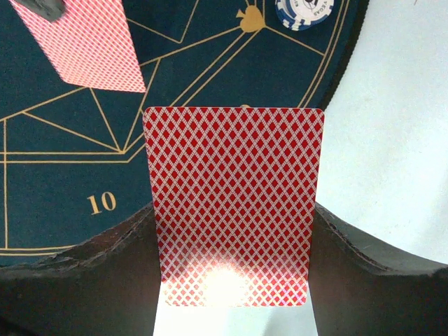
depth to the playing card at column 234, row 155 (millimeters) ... 109
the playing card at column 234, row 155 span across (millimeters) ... 61
